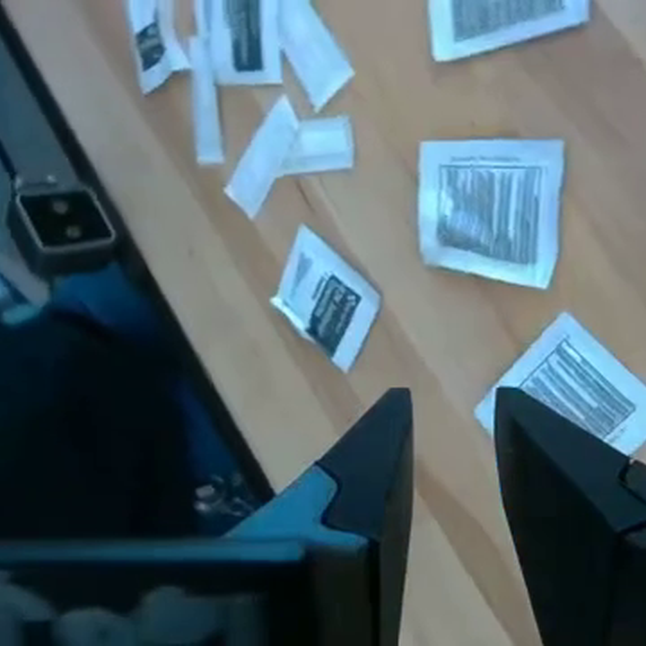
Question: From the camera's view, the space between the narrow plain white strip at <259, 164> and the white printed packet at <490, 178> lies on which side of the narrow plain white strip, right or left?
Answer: right

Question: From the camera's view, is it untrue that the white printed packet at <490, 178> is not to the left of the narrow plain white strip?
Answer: no

